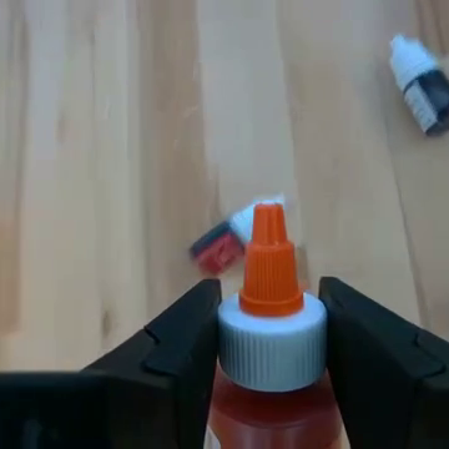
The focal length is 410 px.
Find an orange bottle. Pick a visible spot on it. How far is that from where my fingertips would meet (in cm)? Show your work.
Where the fingertips would meet: pixel (273, 299), depth ≈ 11.0 cm
Orange bottle: pixel (273, 400), depth ≈ 8.8 cm
Ahead = object depth − fingertip depth = 8.8 − 11.0 = -2.2 cm
Right of the fingertips ≈ -0.2 cm
Down from the fingertips ≈ 1.9 cm
Total distance = √(ahead² + right² + down²) = √((-2.2)² + (-0.2)² + 1.9²) = 2.9 cm
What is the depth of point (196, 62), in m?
0.22
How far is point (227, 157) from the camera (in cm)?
20.3
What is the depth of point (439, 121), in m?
0.17
